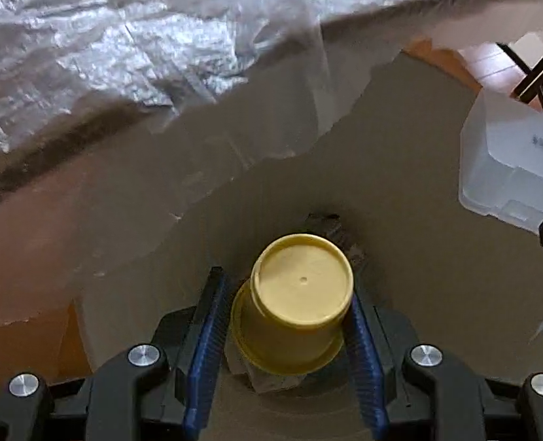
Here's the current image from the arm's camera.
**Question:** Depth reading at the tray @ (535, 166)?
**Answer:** 11.9 centimeters

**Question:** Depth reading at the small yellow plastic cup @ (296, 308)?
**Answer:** 9.1 centimeters

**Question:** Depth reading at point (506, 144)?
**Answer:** 12.6 centimeters

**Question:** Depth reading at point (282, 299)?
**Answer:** 9.2 centimeters

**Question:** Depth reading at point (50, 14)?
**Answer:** 8.4 centimeters

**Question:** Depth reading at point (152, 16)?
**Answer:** 8.7 centimeters

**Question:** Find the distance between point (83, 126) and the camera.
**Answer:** 7.6 centimeters

